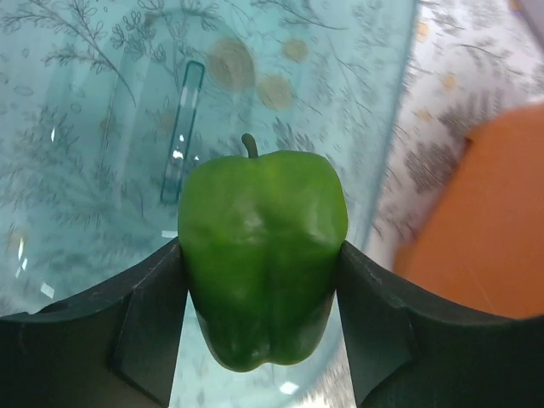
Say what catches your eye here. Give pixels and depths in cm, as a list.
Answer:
- teal tray (85,127): 23.0 cm
- green pepper (259,255): 11.9 cm

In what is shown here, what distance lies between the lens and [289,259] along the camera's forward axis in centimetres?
12.1

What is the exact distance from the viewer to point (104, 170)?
0.780 ft

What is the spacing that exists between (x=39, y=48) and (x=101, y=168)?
0.281 feet

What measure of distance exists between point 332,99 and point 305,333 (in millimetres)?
215

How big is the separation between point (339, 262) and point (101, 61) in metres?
0.212

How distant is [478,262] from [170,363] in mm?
226

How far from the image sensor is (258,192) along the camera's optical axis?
0.119m

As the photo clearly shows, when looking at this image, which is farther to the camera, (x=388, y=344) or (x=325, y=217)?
(x=325, y=217)

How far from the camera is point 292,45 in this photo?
0.270 m

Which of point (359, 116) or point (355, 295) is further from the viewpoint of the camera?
point (359, 116)

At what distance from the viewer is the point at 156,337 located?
10.0cm

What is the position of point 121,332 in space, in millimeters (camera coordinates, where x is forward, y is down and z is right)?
(76, 29, -33)

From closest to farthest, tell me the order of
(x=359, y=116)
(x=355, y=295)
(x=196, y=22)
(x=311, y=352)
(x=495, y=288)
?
1. (x=355, y=295)
2. (x=311, y=352)
3. (x=495, y=288)
4. (x=196, y=22)
5. (x=359, y=116)

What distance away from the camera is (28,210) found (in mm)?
226

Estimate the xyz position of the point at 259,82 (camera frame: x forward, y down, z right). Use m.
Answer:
(0.266, -0.099, -0.005)

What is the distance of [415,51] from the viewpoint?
1.013 ft

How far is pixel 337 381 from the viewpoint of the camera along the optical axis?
1.074 feet
